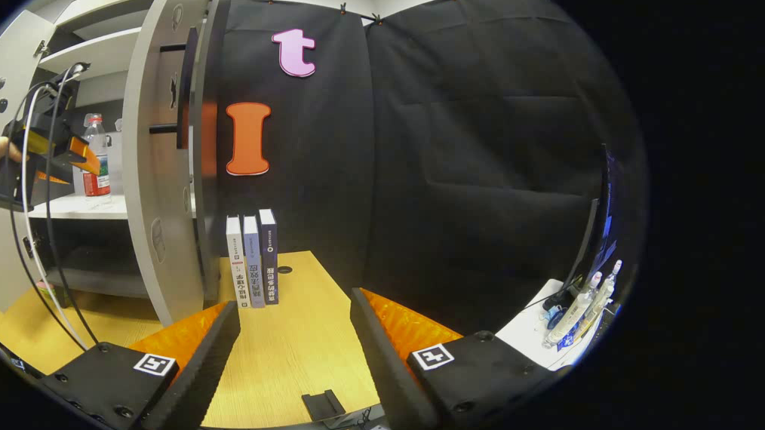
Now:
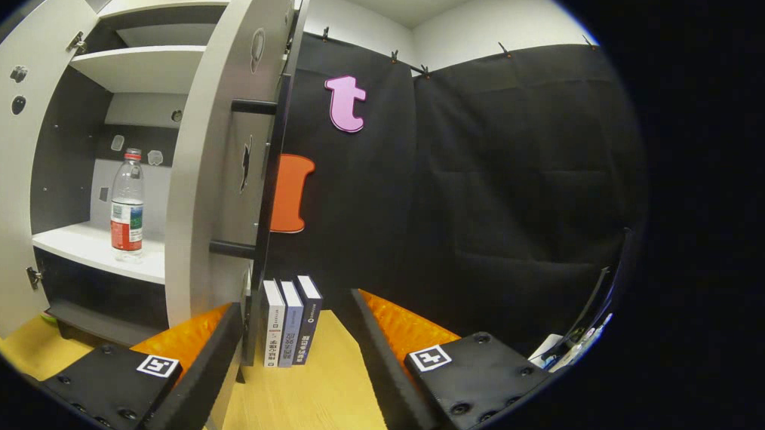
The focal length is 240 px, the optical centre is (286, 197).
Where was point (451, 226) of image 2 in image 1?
[418, 157]
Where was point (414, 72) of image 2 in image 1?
[366, 20]
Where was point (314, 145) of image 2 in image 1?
[268, 91]
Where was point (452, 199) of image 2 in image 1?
[415, 131]
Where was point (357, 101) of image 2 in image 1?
[306, 49]
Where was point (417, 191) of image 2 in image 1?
[380, 127]
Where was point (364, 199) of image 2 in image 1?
[325, 138]
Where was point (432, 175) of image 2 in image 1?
[393, 110]
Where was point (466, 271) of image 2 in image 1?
[440, 201]
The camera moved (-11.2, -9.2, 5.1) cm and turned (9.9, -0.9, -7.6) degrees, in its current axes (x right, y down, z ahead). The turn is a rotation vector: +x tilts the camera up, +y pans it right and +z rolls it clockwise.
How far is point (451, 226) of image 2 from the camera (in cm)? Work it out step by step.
Match in image 1: (418, 157)
Lens distortion: too large to triangulate
Depth by eye ~ 77.6 cm
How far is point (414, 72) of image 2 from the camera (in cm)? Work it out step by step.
Match in image 1: (366, 20)
Lens distortion: too large to triangulate
Depth by eye ~ 98.7 cm
